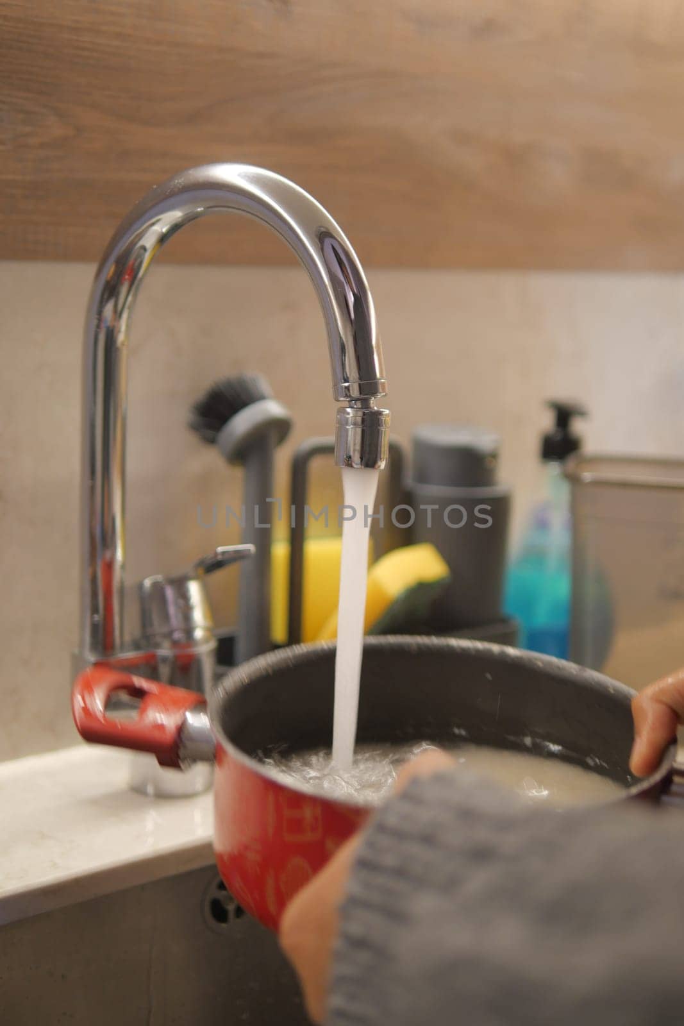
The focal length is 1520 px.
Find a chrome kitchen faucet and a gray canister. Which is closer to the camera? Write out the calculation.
Chrome kitchen faucet: at (111, 374), depth: about 75.9 cm
Gray canister: at (461, 518), depth: about 92.0 cm
Comparison: 75.9 < 92.0
Closer to the camera: chrome kitchen faucet
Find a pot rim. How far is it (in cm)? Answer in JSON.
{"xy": [409, 646], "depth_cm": 77.4}
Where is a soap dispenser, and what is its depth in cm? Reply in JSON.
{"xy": [545, 547], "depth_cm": 105.1}
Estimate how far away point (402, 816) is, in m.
0.551
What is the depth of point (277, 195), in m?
0.685
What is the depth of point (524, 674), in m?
0.761
